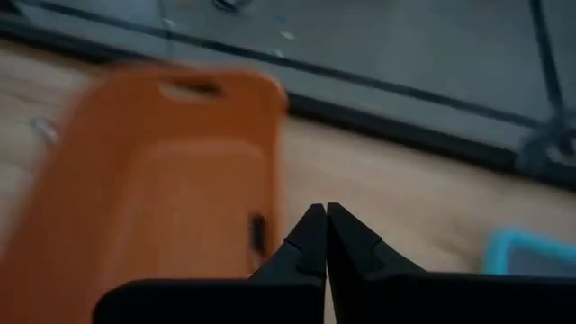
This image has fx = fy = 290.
closer to camera: the spot at pixel 269,131 or the spot at pixel 76,166?
(1) the spot at pixel 76,166
(2) the spot at pixel 269,131
Answer:
1
whats closer to the camera the spot at pixel 404,150 or the spot at pixel 322,44
(1) the spot at pixel 404,150
(2) the spot at pixel 322,44
Answer:
1
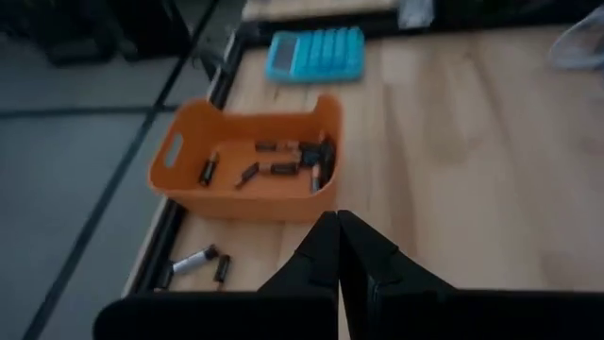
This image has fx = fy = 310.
closer to camera: the spot at pixel 471,257 or the spot at pixel 482,100?
(1) the spot at pixel 471,257
(2) the spot at pixel 482,100
Answer:
1
whats closer to the camera the spot at pixel 408,251 or the spot at pixel 101,283
(1) the spot at pixel 101,283
(2) the spot at pixel 408,251
Answer:
2
